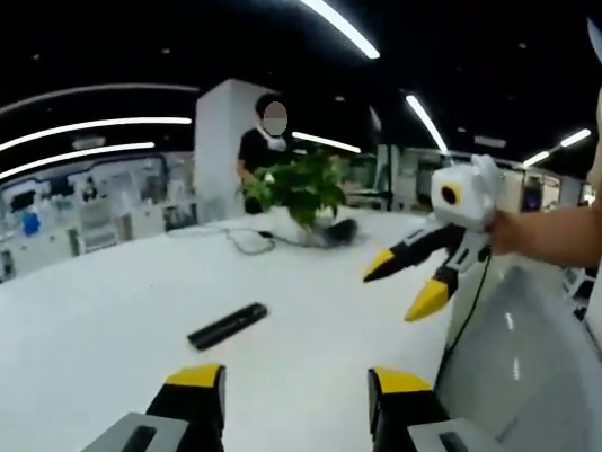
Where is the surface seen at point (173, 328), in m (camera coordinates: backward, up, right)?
(-0.340, -0.172, -0.221)

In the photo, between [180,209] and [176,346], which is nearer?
[176,346]

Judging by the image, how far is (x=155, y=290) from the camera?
47.3cm

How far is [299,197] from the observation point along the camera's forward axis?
79.2 cm

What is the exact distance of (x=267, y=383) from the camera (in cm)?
24.1

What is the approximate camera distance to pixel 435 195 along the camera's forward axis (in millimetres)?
263

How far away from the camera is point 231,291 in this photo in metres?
0.489

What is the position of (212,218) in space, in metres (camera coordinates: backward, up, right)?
(-3.228, 0.127, -1.254)

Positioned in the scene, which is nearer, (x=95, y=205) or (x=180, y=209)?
(x=95, y=205)

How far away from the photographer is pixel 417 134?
11.722 feet

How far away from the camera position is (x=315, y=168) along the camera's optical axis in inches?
30.62

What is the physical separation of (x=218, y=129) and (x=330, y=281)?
3.045 metres

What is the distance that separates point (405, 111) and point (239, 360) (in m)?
4.389

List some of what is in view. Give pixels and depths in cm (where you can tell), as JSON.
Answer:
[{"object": "potted green plant", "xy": [304, 187], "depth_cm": 73.9}, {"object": "white table", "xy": [96, 308]}, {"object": "person", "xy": [263, 144], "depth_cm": 166.1}, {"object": "slim black remote control", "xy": [228, 326], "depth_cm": 34.5}, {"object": "black cable", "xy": [248, 240]}]

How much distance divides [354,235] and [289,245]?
239 mm

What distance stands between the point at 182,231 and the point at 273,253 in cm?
58.7

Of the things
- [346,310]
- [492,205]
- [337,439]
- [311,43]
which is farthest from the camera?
[311,43]

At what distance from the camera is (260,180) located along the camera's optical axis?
0.848 metres
